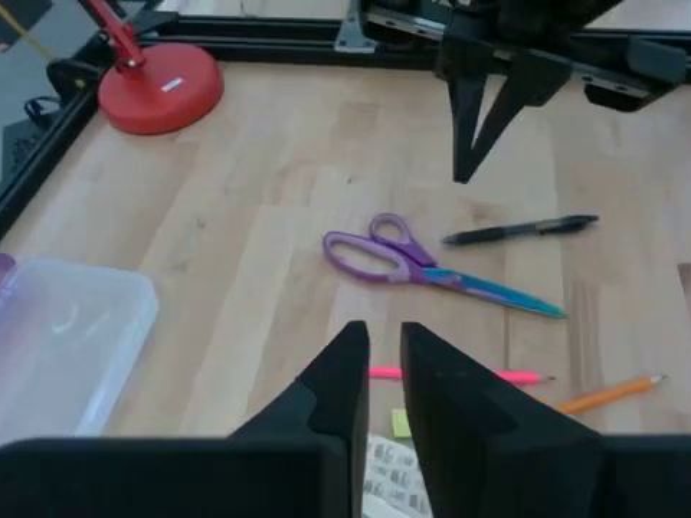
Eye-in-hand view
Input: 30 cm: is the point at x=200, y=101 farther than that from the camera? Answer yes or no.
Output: Yes.
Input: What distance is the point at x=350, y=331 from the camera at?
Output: 10.1 cm.
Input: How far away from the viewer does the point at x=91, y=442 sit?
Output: 3.6 cm.
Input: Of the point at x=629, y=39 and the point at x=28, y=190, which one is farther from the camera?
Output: The point at x=28, y=190.
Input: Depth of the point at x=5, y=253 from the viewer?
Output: 40.8 cm.
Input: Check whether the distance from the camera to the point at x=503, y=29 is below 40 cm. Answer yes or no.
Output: Yes.
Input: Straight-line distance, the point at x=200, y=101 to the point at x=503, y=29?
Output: 38.3 cm.
